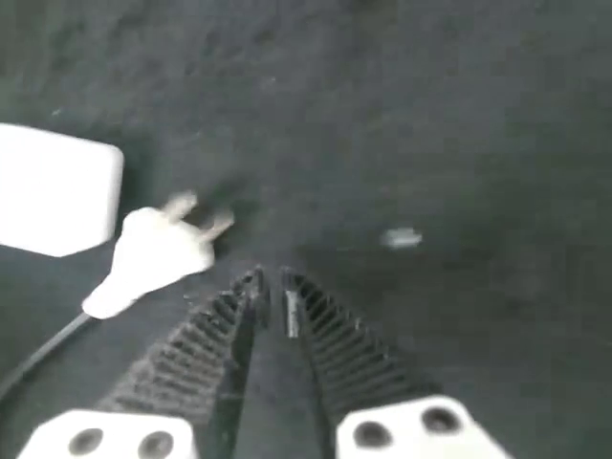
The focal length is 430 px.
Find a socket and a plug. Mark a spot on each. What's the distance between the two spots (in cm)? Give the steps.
Socket: pixel (56, 191), depth ~ 11.9 cm
Plug: pixel (158, 250), depth ~ 12.8 cm
Gap across the image ~ 2.9 cm
Depth gap = 12.8 - 11.9 = 0.9 cm
Total distance = sqrt(gap across the image**2 + depth gap**2) = sqrt(2.9**2 + 0.9**2) = 3.0 cm
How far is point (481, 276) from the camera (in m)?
0.132
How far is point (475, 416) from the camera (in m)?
0.140
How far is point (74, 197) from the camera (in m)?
0.120
